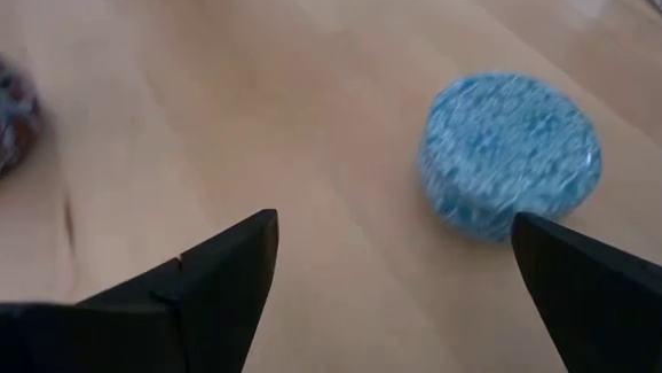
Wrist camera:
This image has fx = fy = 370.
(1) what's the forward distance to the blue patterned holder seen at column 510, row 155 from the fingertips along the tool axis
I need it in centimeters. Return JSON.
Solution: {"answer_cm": 2.2}
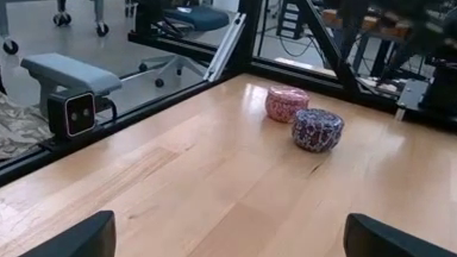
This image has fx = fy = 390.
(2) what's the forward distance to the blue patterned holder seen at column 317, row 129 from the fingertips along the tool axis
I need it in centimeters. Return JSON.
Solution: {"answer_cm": 36.2}
